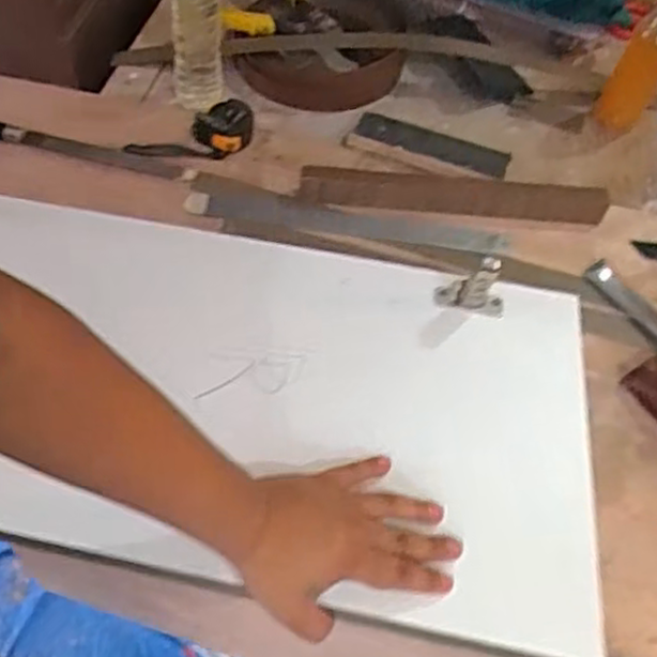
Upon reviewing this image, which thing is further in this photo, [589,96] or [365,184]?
[589,96]

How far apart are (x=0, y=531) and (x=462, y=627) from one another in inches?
13.59

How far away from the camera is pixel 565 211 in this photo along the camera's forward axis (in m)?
0.817

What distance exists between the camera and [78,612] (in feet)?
4.177

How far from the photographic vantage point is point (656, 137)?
36.23 inches

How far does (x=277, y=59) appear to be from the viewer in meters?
0.912

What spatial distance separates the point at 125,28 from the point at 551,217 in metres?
0.670

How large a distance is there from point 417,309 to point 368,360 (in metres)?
0.073

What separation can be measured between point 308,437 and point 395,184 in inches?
11.89

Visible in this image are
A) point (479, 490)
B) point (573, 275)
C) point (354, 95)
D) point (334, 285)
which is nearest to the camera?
point (479, 490)

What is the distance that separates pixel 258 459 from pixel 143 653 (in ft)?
2.562

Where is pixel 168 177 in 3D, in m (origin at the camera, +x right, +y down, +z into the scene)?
(-0.174, -0.165, 0.810)

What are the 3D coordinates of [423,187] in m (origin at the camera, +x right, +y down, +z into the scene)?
(0.098, -0.149, 0.810)

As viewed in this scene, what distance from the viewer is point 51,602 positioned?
127.3 centimetres

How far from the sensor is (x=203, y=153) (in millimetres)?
830

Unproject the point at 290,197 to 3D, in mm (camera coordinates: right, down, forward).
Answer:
(-41, -141, 814)

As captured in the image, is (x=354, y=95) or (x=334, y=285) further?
(x=354, y=95)

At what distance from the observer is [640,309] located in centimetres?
78.1

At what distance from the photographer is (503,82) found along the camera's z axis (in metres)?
0.928

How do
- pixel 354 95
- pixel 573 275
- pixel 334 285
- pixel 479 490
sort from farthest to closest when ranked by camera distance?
pixel 354 95
pixel 573 275
pixel 334 285
pixel 479 490

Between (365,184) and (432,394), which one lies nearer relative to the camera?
(432,394)

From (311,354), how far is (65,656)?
859 mm

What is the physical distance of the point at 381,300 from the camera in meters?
0.718
